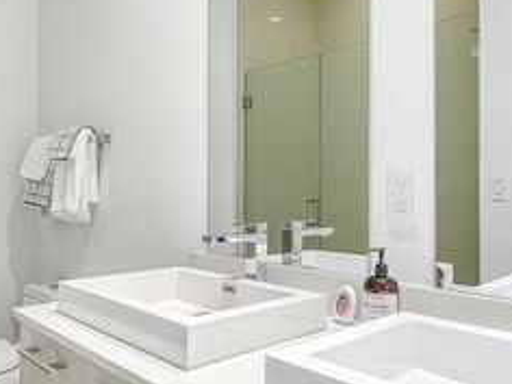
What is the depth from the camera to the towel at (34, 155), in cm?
225.4
